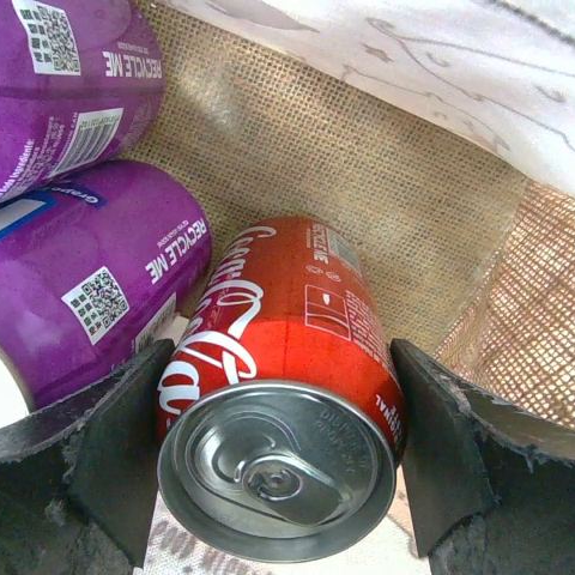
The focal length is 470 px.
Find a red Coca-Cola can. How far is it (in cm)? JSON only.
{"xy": [279, 410], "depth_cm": 9.8}
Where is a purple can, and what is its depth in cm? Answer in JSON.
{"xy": [32, 90], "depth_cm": 8.8}
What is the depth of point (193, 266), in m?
0.16
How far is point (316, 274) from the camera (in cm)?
13.7
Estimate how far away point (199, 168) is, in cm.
18.9
